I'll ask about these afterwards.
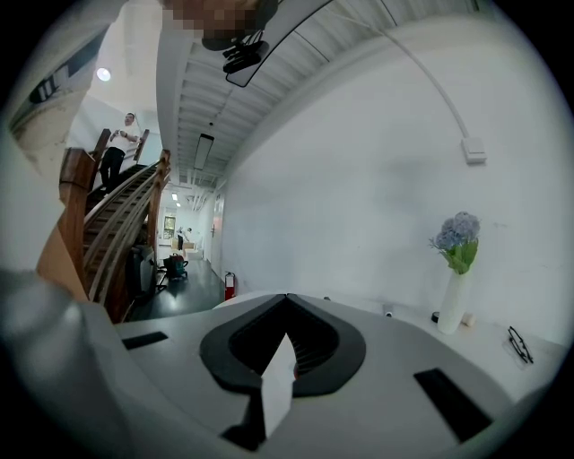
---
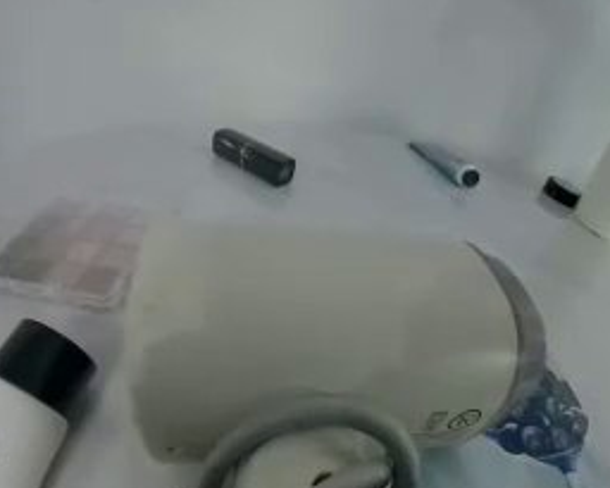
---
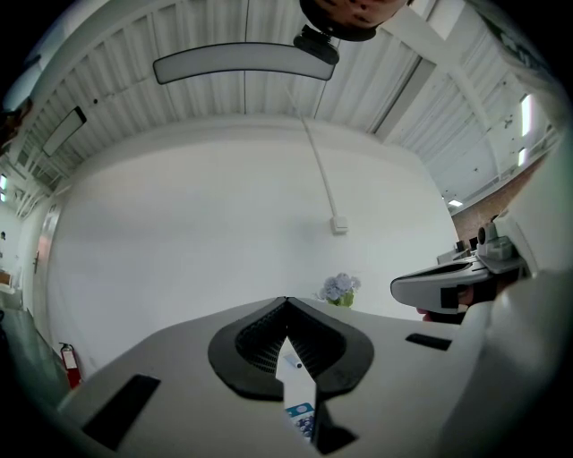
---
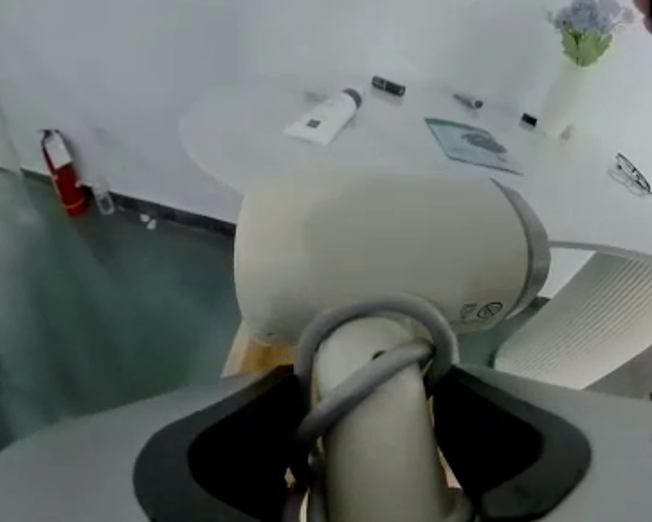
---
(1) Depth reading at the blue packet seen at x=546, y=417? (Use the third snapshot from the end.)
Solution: around 14.6 cm
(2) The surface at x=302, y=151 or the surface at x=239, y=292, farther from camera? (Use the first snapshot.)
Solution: the surface at x=239, y=292
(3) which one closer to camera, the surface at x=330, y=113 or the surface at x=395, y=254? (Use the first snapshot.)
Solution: the surface at x=395, y=254
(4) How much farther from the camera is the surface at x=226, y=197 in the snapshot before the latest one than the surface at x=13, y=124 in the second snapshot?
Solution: 24.0 cm
